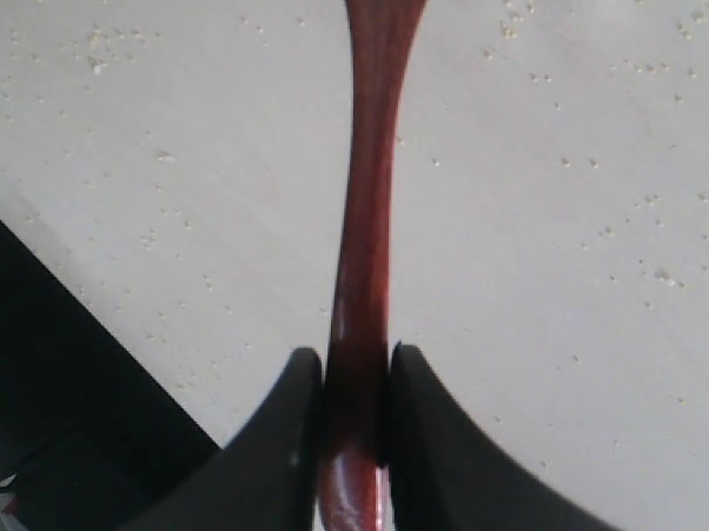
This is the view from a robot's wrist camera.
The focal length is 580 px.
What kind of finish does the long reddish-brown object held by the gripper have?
Smooth and glossy

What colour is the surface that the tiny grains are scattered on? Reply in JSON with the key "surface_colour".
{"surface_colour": "light grey"}

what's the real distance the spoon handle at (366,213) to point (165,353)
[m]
0.219 meters

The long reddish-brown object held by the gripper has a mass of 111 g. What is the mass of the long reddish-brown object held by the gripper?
Its mass is 111 g.

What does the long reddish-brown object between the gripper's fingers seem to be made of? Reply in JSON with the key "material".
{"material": "lacquered wood or plastic"}

